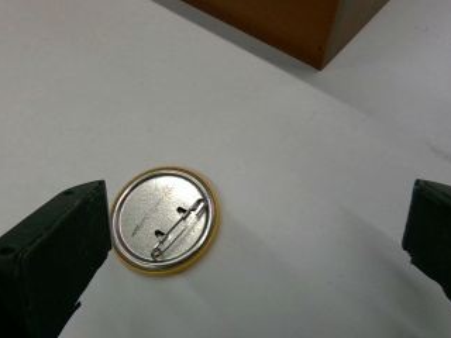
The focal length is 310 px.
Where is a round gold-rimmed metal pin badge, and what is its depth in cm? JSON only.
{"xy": [165, 207], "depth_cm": 12.3}
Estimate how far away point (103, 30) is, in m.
0.18
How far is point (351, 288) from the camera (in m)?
0.10
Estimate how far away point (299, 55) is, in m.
0.15
